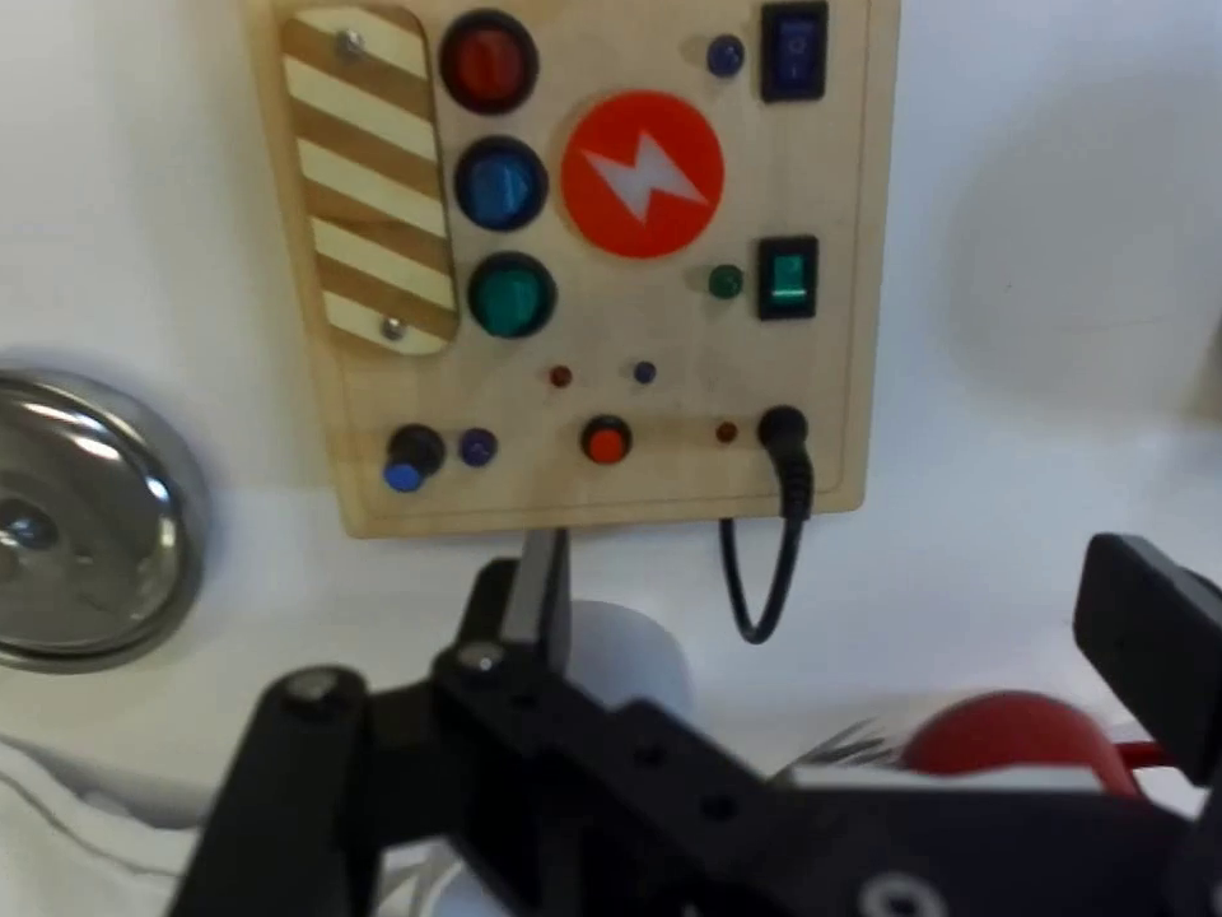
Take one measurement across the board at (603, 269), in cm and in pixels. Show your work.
True span ≈ 14.7 cm
Endpoints: (293, 269), (882, 269)
Span in the image = 882 - 293 = 589 px
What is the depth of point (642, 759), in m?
0.09
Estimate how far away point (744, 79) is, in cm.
21.6
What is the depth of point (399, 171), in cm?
21.8
